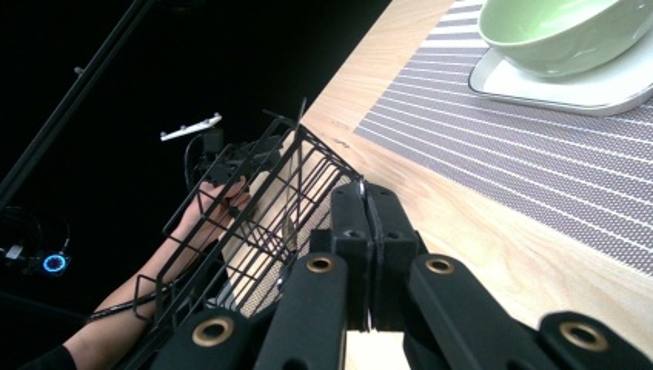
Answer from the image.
What is the distance between the camera and the spot at pixel (230, 105), in centimetres? Answer: Around 116.5 centimetres
Which has the lower depth value, the spot at pixel (120, 265) or the spot at pixel (20, 265)? Answer: The spot at pixel (20, 265)
I wonder if the spot at pixel (448, 59) is further away from the camera than the spot at pixel (576, 150). True or false? Answer: True
Please report the distance between the lens and the spot at pixel (97, 91). Give it in centimetres. Answer: Around 97.1 centimetres
Find the distance between the spot at pixel (160, 179) and the camera. Give it in centimetres. Answer: Around 116.7 centimetres
Tell me the distance between the spot at pixel (448, 59) and the spot at pixel (97, 91). Give it in centimetres. Answer: Around 100.1 centimetres
How far apart, point to point, are the spot at pixel (120, 265) and the spot at pixel (160, 179), in centimetres? Answer: Around 37.4 centimetres
